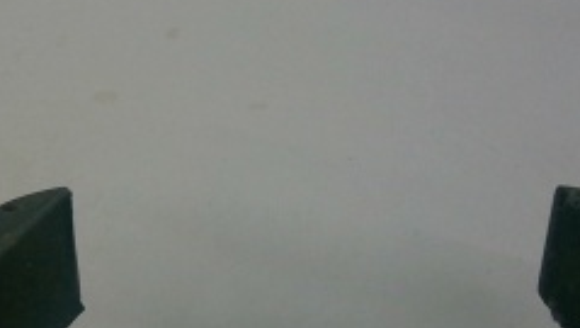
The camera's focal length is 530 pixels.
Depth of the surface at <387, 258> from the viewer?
15.2 cm.
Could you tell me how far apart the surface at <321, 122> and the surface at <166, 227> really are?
6.6 cm.
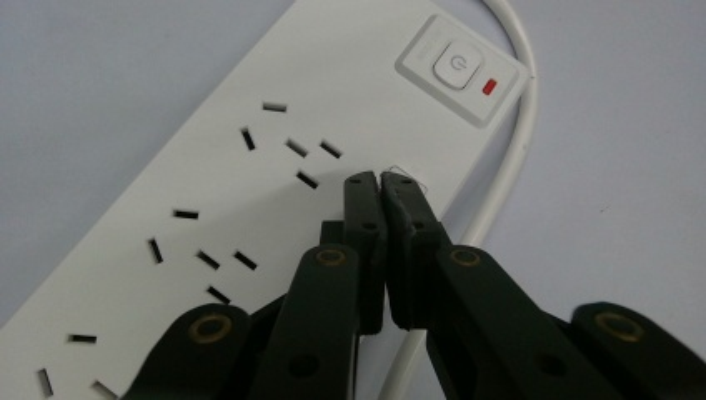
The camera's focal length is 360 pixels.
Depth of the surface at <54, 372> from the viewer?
9.7 cm.
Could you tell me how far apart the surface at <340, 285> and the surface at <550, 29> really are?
16.7 cm.
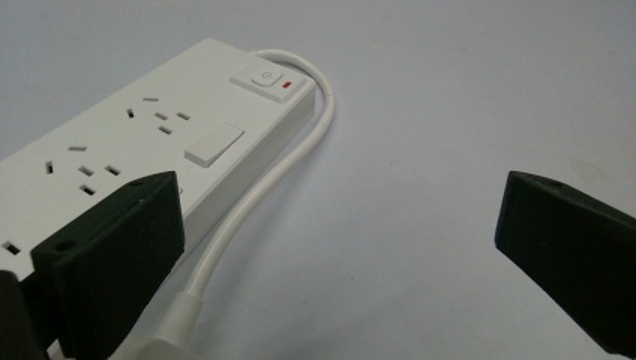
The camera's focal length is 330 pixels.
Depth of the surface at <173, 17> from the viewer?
27.7 cm.
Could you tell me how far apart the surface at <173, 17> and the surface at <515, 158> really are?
28.9 cm.
